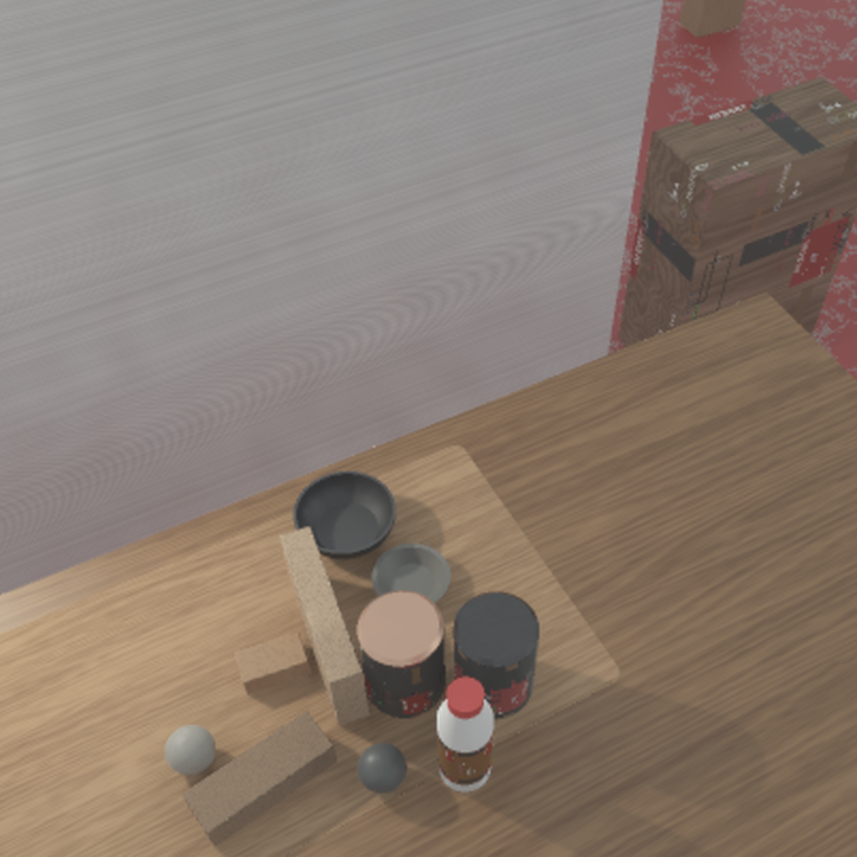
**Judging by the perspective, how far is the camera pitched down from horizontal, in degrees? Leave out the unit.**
50

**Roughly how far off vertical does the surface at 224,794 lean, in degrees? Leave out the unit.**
90

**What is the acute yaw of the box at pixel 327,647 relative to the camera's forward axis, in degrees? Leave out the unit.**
18

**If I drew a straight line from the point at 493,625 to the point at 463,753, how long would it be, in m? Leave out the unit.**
0.110

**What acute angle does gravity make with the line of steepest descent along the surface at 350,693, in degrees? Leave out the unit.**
0

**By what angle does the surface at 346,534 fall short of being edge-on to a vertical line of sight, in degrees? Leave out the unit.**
90

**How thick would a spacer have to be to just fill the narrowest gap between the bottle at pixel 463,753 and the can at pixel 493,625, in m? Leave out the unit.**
0.025

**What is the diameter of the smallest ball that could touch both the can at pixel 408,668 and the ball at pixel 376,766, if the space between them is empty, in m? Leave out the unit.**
0.035

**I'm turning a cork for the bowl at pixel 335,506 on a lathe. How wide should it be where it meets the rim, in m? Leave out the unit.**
0.096

